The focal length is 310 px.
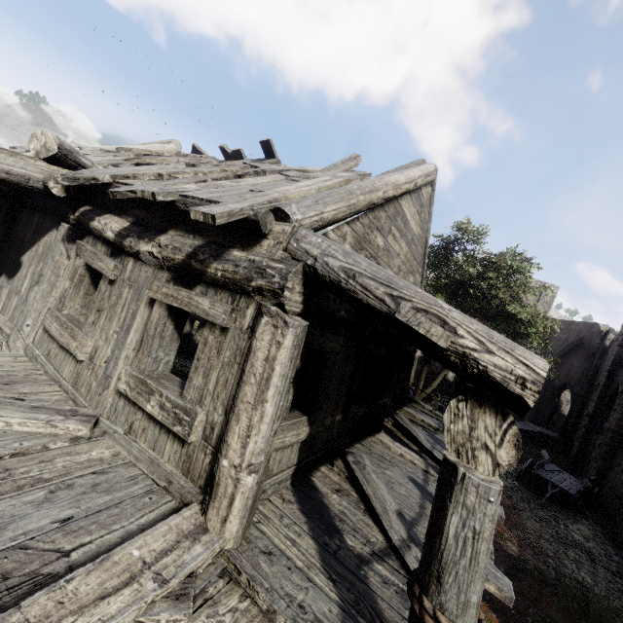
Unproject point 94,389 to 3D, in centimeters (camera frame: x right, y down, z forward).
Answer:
(-290, 105, 416)

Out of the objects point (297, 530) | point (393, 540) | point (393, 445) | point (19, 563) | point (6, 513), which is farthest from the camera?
point (393, 445)

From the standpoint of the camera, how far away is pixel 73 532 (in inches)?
99.7

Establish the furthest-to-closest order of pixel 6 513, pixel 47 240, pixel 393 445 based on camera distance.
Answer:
pixel 393 445
pixel 47 240
pixel 6 513

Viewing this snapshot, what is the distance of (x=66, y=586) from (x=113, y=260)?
12.9 ft

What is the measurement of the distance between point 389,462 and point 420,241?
17.0ft

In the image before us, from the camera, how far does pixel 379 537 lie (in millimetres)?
3932

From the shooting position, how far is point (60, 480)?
118 inches

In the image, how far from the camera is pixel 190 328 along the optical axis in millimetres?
17078

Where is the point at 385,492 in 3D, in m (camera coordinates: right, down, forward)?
(1.13, 2.75, 4.74)

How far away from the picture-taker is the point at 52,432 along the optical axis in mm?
3500

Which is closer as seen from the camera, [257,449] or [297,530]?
[257,449]

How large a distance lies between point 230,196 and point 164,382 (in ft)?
7.67

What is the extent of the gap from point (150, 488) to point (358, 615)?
7.72 ft

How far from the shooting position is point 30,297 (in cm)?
520

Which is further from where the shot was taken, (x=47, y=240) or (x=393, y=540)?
(x=47, y=240)

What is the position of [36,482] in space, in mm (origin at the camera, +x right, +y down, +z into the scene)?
(-2554, 1586, 2893)

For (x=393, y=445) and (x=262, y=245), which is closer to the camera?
(x=262, y=245)

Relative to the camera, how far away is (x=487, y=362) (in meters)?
2.25

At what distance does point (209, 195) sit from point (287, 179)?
72.9 inches

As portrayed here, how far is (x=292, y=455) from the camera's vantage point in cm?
427

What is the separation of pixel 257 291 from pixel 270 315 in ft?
1.18

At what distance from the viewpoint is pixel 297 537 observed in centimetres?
340
